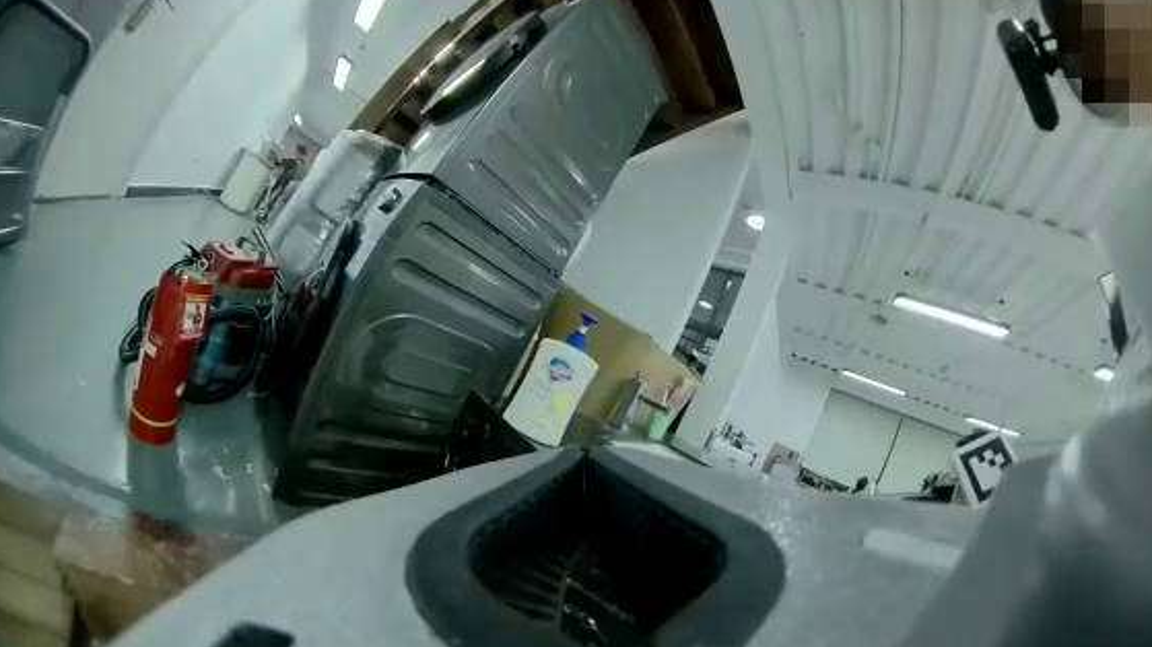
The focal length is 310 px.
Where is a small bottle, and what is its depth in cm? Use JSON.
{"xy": [565, 384], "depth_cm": 43.6}
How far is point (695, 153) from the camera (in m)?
1.96
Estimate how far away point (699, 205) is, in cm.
176.7
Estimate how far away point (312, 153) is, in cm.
354.3
